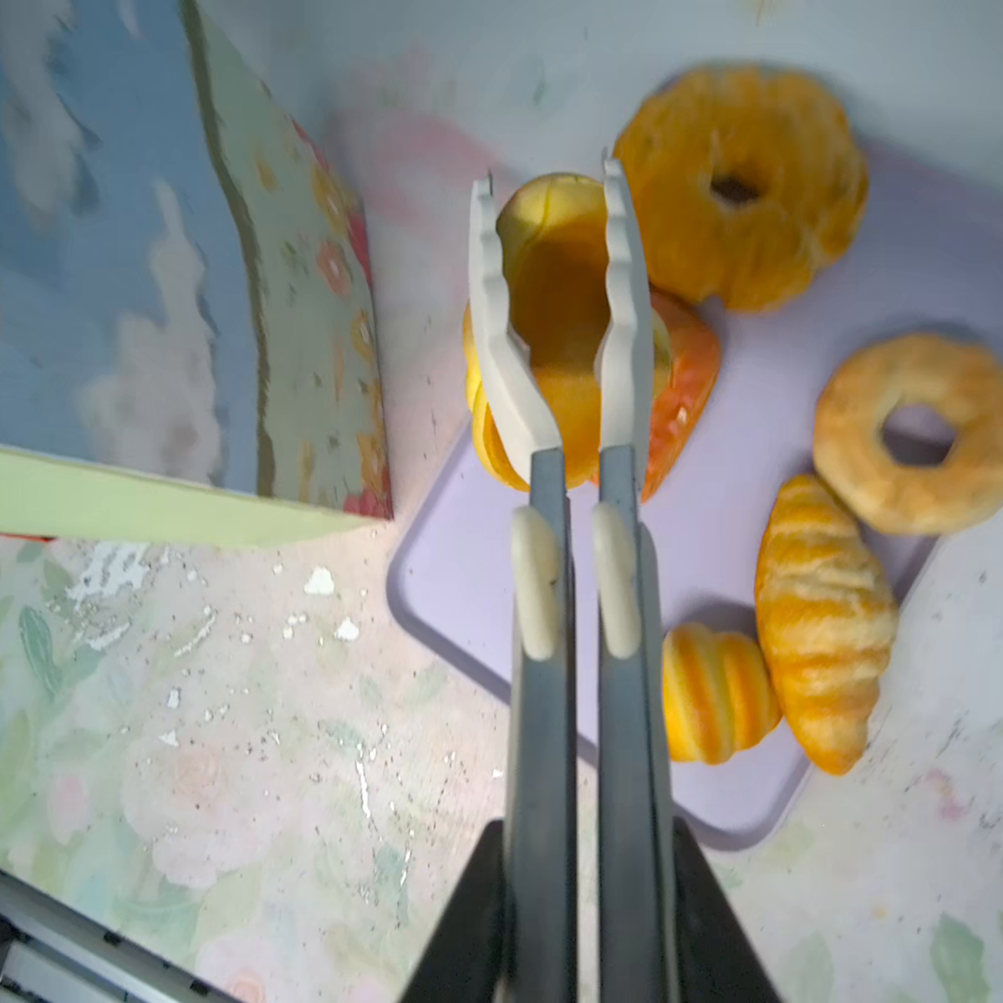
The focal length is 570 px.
Keeping the smaller yellow pastry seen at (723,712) where it is, which way must the doughnut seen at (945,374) be moved to reach it, right or left? Answer: Left.
is the croissant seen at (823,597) more than 40 mm across
Answer yes or no. Answer: Yes.
When the smaller yellow pastry is moved to the doughnut, is the motion up or down in the image? Answer: Up.
Image-space vertical direction needed to move the doughnut onto the croissant: up or down? Answer: Down.
